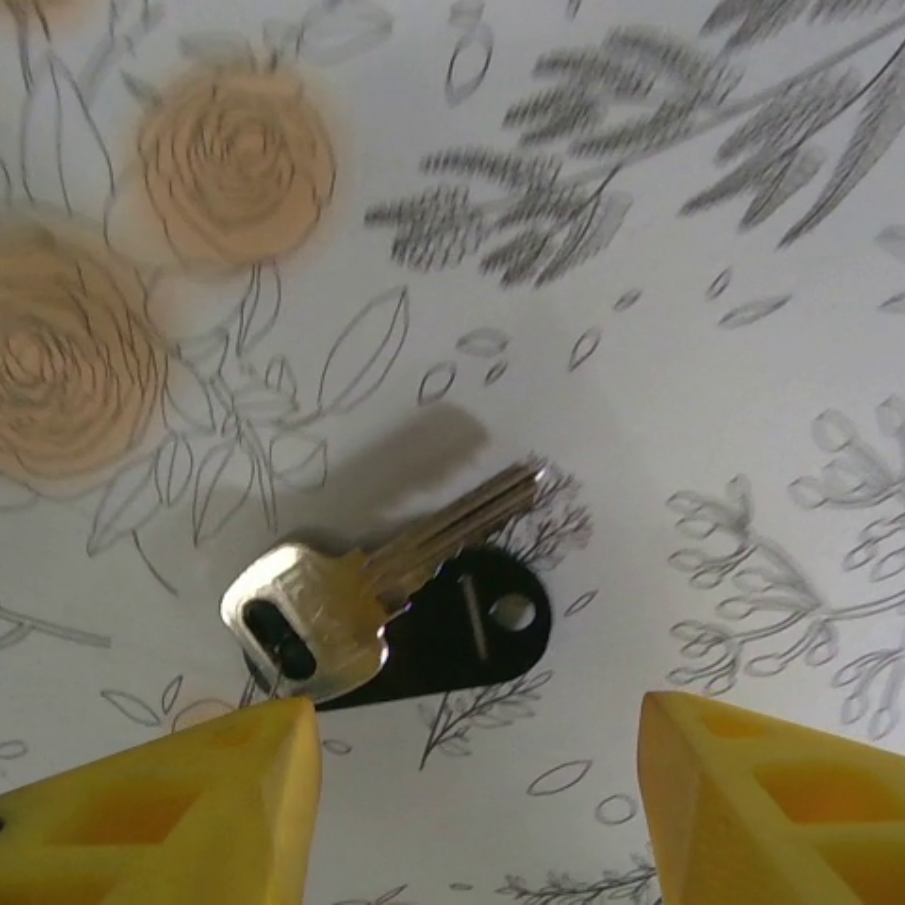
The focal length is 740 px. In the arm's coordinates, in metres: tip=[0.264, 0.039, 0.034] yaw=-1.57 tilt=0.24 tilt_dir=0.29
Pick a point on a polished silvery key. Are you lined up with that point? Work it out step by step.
Polished silvery key: at (308, 613)
Where the gripper would land: (487, 657)
Offset right in the picture ≈ -0.027 m
Offset up in the picture ≈ 0.008 m
Picture right, in the arm's axes = (cos(yaw), sin(yaw)) = (cos(-1.57), sin(-1.57)) = (0.001, -1.000)
Picture up, in the arm's axes = (-sin(yaw), cos(yaw)) = (1.000, 0.001)
Move = offset right × picture right + offset up × picture up = -0.027 × (0.001, -1.000) + 0.008 × (1.000, 0.001) = (0.008, 0.027) m
Goal = tip + move = (0.264, 0.039) + (0.008, 0.027) = (0.272, 0.066) m
Distance to move = √(0.008² + 0.027²) = 0.028 m
Lined up (within 0.02 m)? 0.028 ≥ 0.02, so no
